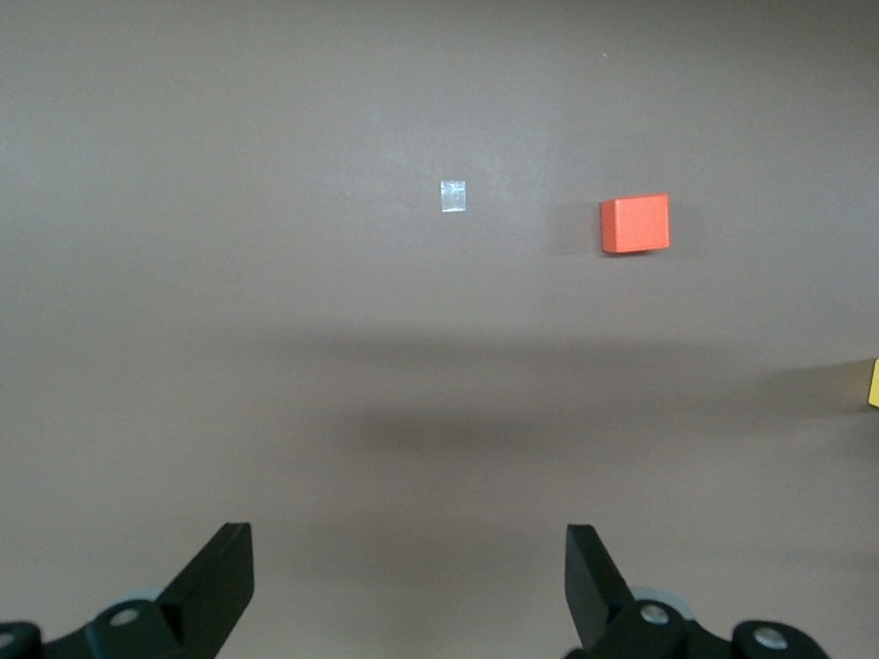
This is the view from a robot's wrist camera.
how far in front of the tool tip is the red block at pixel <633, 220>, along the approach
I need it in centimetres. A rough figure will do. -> In the pointing direction, the distance still to close between the jaws and the red block at pixel <633, 220> is 33 cm.
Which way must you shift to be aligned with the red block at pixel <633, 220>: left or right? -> To center on the red block at pixel <633, 220>, the arm must translate right.
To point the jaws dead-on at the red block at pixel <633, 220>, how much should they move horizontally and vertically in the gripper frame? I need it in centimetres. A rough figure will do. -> To line the gripper up with the red block at pixel <633, 220> in its own frame, it should move 18 cm to the right and 14 cm up.
